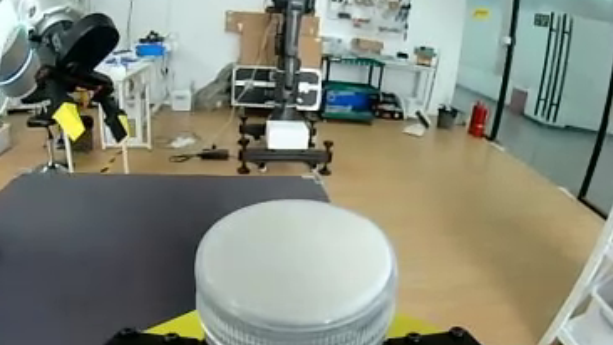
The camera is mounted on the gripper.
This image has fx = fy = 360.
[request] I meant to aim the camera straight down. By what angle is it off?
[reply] around 67°
